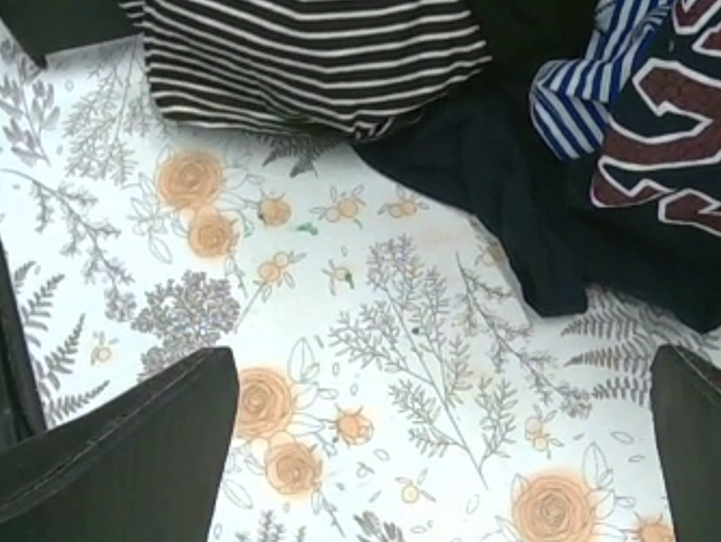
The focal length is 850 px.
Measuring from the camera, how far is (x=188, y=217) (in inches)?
20.49

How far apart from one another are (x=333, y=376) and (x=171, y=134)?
188 mm

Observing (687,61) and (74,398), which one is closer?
(687,61)

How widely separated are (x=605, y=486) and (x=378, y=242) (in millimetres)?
190

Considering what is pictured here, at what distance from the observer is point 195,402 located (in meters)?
0.13

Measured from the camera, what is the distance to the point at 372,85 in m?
0.47

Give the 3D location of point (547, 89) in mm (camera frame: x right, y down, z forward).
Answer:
(102, -98, 452)

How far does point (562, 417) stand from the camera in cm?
46.3

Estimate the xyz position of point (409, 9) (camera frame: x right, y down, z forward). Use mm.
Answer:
(26, -140, 451)

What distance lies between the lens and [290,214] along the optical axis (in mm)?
518

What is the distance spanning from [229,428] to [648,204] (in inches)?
12.57

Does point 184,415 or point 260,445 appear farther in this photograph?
point 260,445

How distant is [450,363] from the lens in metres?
0.48

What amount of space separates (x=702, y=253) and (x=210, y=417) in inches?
14.48

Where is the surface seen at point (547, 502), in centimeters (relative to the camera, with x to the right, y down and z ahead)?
(10.0, 12.4, 44.7)

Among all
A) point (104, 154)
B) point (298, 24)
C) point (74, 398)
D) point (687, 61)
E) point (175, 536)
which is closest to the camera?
point (175, 536)

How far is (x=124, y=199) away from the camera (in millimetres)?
527

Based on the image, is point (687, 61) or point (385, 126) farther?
point (385, 126)

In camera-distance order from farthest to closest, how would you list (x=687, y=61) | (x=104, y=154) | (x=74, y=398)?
(x=104, y=154), (x=74, y=398), (x=687, y=61)

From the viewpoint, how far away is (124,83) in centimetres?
55.9

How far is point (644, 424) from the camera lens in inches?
18.08

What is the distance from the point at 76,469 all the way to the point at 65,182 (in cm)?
47.0

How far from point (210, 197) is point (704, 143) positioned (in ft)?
0.97
